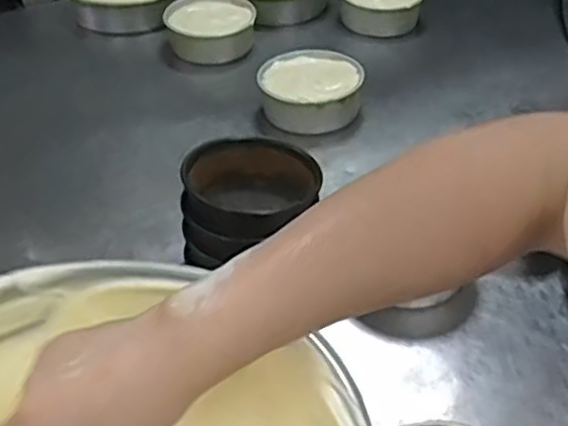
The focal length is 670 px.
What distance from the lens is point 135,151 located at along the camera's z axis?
44.38 inches

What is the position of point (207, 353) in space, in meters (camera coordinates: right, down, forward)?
(-0.039, 0.072, 0.352)

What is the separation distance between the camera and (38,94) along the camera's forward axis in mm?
1372

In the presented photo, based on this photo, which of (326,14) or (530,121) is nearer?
(530,121)

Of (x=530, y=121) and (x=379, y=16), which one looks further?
(x=379, y=16)

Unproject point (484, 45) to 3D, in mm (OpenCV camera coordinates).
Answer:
(435, -363, 1422)

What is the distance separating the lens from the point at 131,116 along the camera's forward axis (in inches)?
48.33

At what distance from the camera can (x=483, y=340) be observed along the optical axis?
2.746ft

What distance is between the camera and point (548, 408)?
2.544 feet

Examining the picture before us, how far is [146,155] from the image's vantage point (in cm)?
111.2

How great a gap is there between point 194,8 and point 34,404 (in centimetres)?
119.2

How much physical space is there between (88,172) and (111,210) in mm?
116

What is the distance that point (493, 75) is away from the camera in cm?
139.2

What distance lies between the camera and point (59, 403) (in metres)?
0.344

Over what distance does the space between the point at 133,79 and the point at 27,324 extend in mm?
877

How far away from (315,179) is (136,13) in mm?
841

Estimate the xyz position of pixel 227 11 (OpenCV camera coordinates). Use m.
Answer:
(-0.120, -0.431, 1.426)

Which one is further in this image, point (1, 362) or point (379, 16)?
point (379, 16)

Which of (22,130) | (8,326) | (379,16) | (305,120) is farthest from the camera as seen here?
(379,16)

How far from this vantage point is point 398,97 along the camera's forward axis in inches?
52.07

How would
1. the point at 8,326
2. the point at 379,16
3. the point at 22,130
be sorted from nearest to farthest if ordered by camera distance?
1. the point at 8,326
2. the point at 22,130
3. the point at 379,16

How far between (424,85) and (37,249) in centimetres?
82.6

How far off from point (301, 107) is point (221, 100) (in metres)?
0.187
